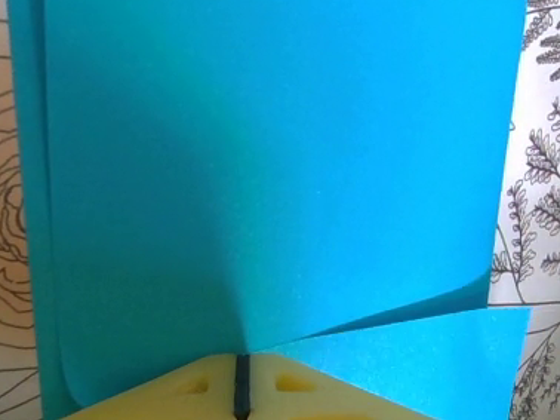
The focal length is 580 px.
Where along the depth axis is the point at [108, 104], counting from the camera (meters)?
0.072 meters
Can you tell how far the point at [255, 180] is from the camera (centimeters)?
8.8 centimeters
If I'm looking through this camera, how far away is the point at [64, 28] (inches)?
2.6 inches
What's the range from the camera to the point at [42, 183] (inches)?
2.7 inches
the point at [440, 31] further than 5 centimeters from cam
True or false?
true
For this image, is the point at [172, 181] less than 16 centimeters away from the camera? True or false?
true
